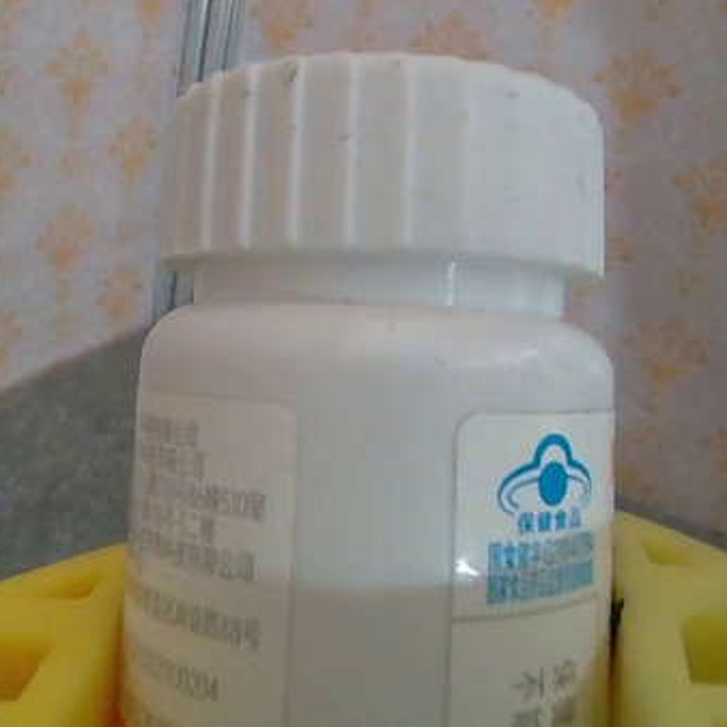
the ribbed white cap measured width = 1.5 centimeters.
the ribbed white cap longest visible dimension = 3.6 centimeters.
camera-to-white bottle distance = 5.7 centimeters.
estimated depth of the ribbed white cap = 6.2 centimeters.
